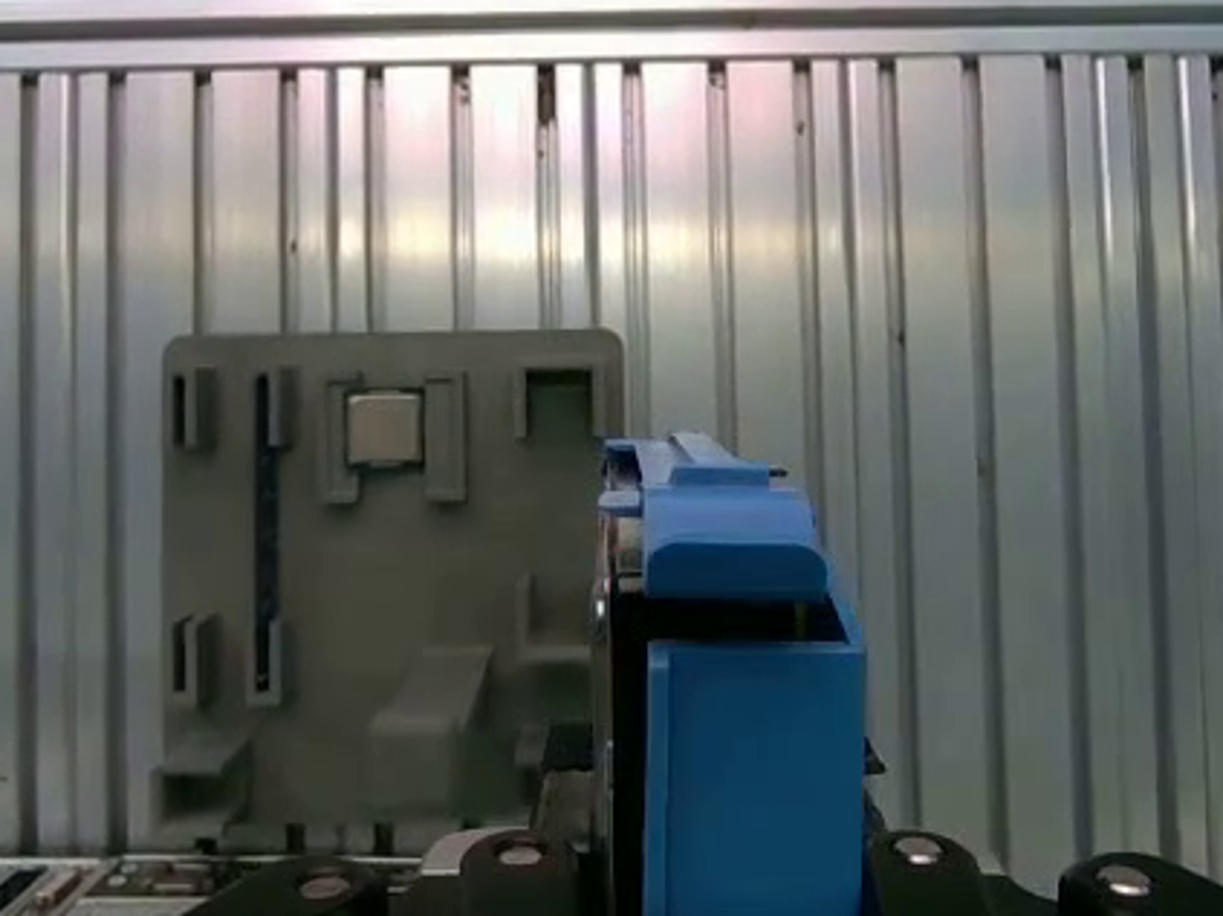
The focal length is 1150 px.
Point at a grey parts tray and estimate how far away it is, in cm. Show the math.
Location: (481, 564)
Edges: (372, 840), (396, 332)
Size in pixels = √((396 - 372)² + (840 - 332)²) = 509 px
True size ≈ 22.9 cm
Depth = focal length · true size / size in pixels = 1150 · 22.9 / 509 = 51.7 cm
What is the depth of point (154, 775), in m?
0.471
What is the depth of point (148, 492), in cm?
52.1
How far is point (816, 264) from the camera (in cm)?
53.5
